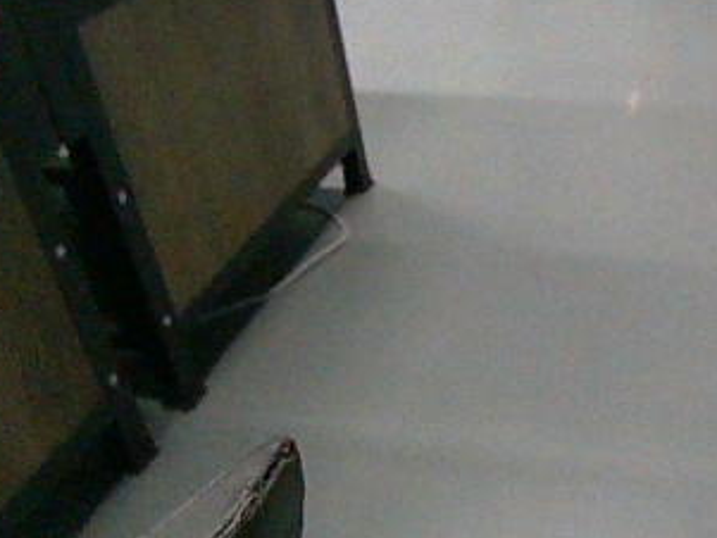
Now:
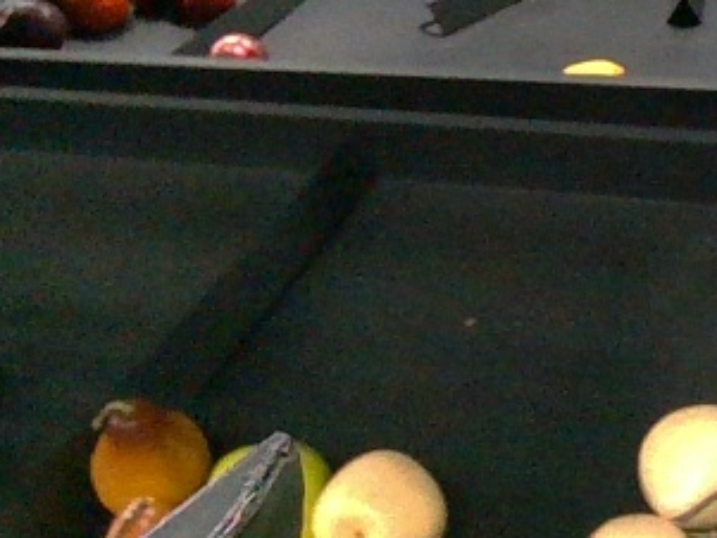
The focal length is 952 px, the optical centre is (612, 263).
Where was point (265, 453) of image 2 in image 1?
on the gripper
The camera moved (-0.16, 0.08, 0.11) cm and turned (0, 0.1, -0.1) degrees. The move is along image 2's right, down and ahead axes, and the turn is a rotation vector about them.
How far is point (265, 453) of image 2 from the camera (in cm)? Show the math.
Match in image 1: it moves with the camera, so can't triangulate
Depth by eye ≈ 9.3 cm
